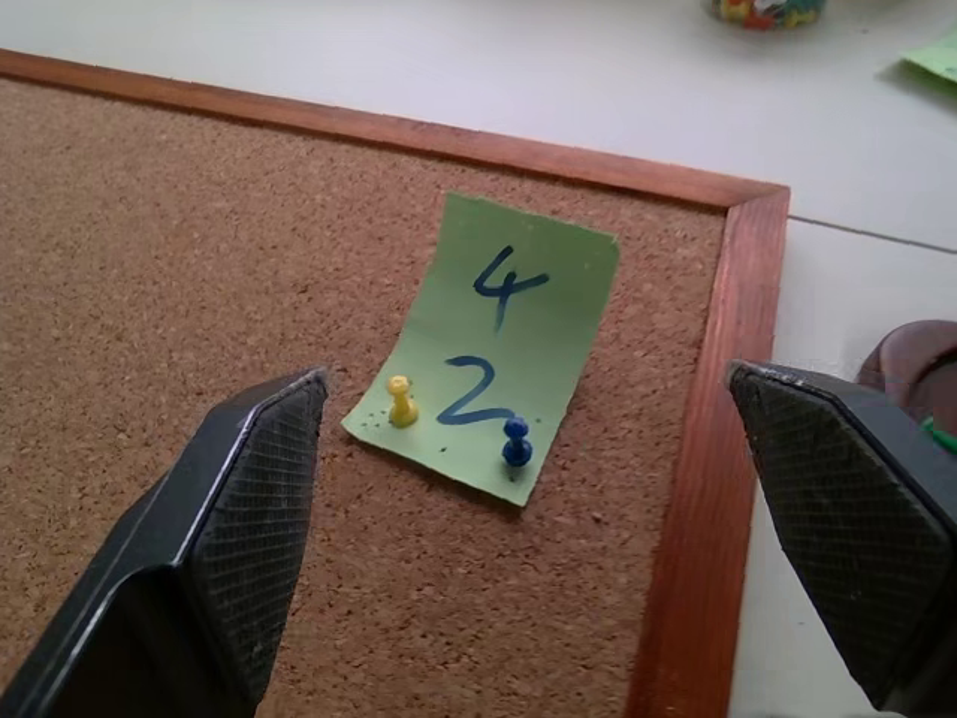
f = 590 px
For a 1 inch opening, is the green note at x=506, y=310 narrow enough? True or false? false
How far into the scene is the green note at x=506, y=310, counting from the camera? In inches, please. Somewhere near 6.3 inches.
